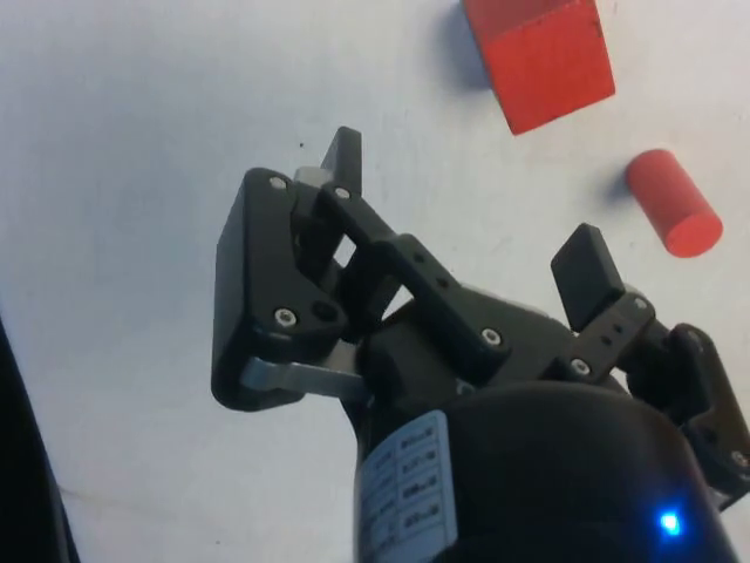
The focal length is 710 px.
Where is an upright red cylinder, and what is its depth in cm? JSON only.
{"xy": [673, 203], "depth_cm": 37.0}
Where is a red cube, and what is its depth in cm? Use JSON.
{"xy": [538, 53], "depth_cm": 30.5}
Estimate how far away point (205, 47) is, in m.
0.344
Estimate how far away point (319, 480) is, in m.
0.592
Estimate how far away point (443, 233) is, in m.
0.429
